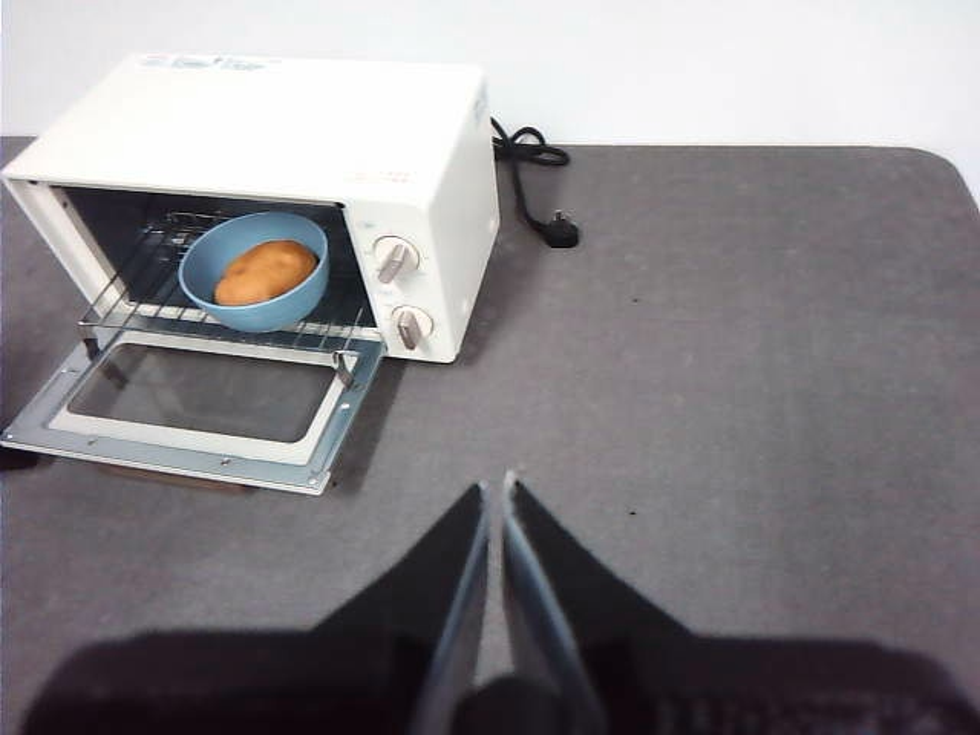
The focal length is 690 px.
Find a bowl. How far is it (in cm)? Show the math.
Position in the image: (225, 241)
Edges: (179, 271), (328, 271)
Size in the image = 328 - 179 = 149 px
Physical size: about 11.6 cm
Distance = focal length * physical size / size in the image = 690 * 11.6 / 149 = 53.7 cm
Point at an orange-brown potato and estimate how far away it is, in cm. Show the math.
Position in the image: (273, 267)
Edges: (214, 296), (307, 250)
Size in the image = sqrt((307 - 214)^2 + (296 - 250)^2) = 104 px
Physical size: about 8.2 cm
Distance = focal length * physical size / size in the image = 690 * 8.2 / 104 = 54.4 cm
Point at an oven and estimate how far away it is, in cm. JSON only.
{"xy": [186, 144], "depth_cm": 55.5}
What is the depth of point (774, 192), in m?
0.802
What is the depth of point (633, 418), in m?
0.608
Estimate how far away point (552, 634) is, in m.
0.085
